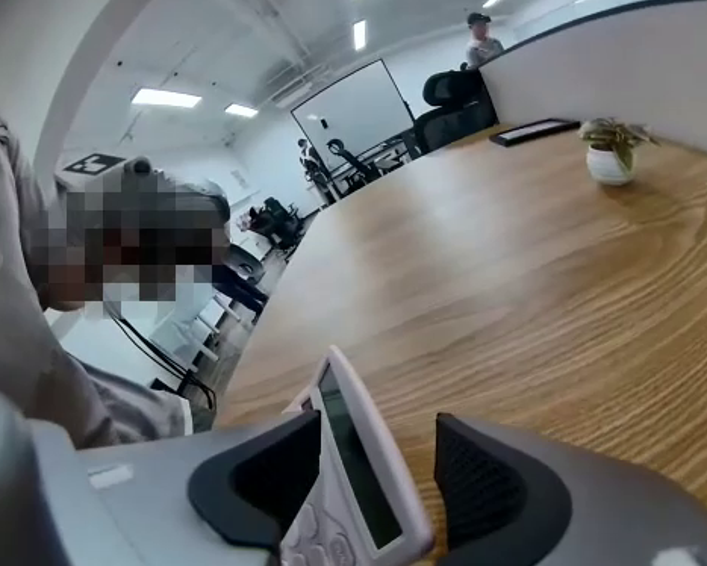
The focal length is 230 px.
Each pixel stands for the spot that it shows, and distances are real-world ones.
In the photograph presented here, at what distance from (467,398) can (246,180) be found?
6.678 metres

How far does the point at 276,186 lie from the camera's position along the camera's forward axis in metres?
5.675

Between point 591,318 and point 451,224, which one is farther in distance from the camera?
point 451,224

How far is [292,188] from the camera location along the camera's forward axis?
5.698 meters

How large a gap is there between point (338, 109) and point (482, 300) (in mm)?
3048

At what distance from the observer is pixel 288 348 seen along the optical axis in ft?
0.887

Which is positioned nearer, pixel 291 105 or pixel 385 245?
pixel 385 245

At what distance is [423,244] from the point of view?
0.287 meters

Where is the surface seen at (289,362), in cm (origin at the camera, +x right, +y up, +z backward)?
(-7.3, -8.9, -24.7)

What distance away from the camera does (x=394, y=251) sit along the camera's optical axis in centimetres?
31.2

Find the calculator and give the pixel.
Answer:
[342, 510]

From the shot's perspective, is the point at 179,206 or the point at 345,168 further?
the point at 345,168

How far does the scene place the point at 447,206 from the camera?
338mm

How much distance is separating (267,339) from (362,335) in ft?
0.575

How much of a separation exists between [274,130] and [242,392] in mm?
6411

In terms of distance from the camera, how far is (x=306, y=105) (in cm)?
238.5

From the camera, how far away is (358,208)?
2.104 ft

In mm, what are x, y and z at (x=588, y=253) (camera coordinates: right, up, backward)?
(191, 30, -133)
